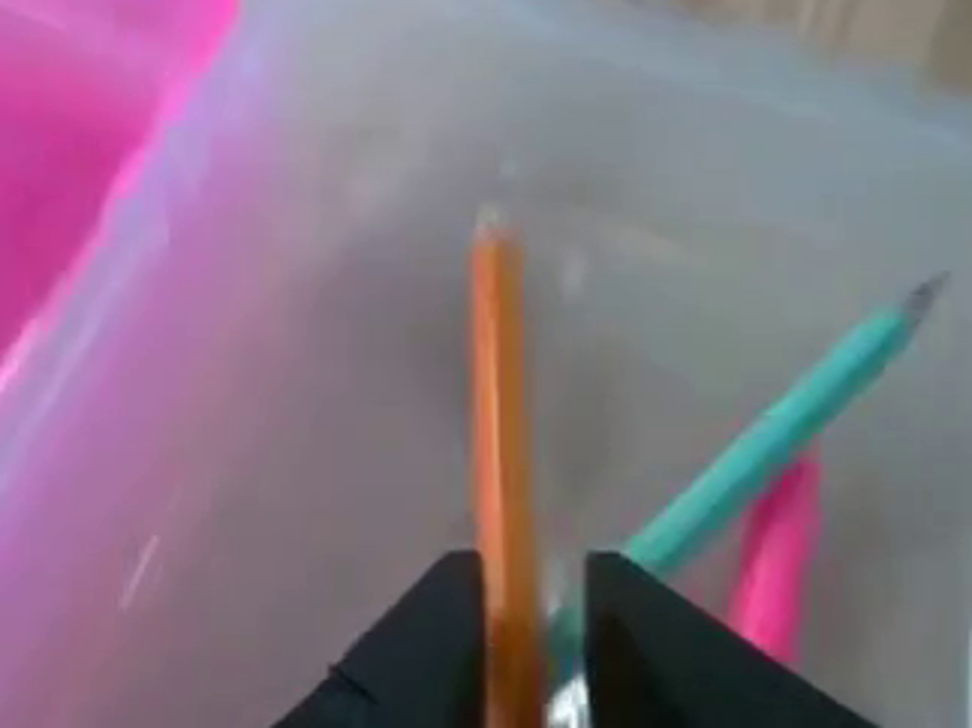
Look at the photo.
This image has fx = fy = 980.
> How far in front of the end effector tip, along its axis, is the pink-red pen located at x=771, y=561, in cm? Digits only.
1.4
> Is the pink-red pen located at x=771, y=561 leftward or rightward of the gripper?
right
